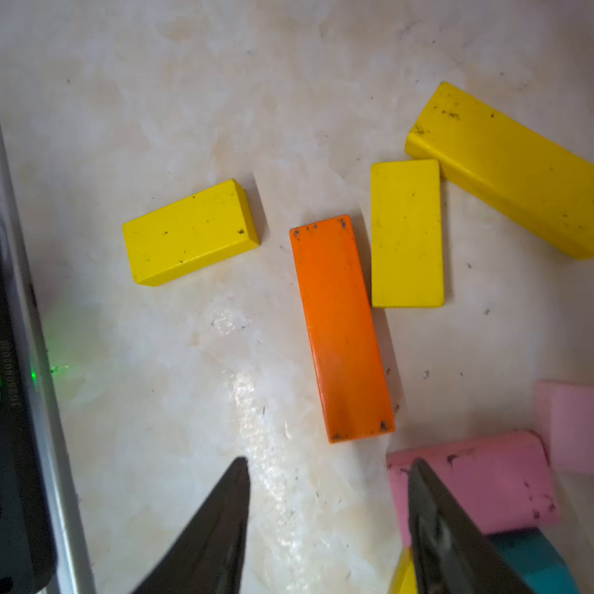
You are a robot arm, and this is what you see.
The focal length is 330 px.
> How far is the orange bar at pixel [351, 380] from where the fingertips are in cm?
5.4
